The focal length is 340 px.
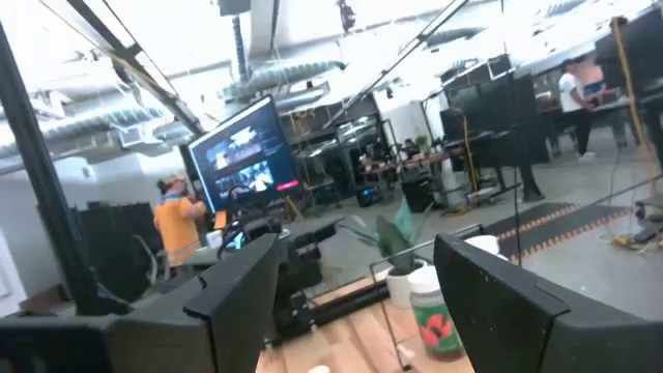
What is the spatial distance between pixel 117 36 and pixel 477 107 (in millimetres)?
3796

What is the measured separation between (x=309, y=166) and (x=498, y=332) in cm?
520.4

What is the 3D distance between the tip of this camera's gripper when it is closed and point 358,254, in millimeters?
3609

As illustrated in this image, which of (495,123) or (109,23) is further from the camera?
(495,123)

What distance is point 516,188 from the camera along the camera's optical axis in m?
3.733

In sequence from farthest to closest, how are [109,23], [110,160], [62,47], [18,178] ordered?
1. [110,160]
2. [18,178]
3. [62,47]
4. [109,23]

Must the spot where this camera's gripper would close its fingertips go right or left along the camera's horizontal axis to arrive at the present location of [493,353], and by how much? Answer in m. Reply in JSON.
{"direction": "right", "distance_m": 0.027}

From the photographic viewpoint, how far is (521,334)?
6.6 centimetres

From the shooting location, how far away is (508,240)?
2.948m

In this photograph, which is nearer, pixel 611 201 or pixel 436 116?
pixel 611 201

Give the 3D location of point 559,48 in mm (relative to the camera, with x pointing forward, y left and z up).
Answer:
(4387, -3042, 1854)

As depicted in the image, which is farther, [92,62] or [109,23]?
[92,62]

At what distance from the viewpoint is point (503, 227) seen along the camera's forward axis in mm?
3267

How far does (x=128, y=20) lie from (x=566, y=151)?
18.340 feet

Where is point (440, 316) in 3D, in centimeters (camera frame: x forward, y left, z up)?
(44.1, -14.7, -16.9)

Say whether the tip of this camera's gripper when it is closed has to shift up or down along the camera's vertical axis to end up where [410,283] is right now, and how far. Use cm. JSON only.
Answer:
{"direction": "down", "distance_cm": 11.2}

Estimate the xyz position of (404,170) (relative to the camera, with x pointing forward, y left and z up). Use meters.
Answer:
(4.822, -1.076, 0.262)

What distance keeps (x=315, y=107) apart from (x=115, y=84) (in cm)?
272.0

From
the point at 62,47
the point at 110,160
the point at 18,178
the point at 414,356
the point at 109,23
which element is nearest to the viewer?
the point at 414,356

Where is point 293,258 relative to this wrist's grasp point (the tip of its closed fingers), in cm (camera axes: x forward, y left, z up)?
(49.7, 7.5, -10.7)

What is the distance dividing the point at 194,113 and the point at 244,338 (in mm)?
5114

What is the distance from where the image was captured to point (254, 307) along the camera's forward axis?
80 mm

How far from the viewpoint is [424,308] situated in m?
0.449

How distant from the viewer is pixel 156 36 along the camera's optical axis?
354.8cm

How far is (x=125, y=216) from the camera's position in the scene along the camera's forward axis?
4202 mm

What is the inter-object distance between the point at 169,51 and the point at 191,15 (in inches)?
25.07

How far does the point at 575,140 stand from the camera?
4437mm
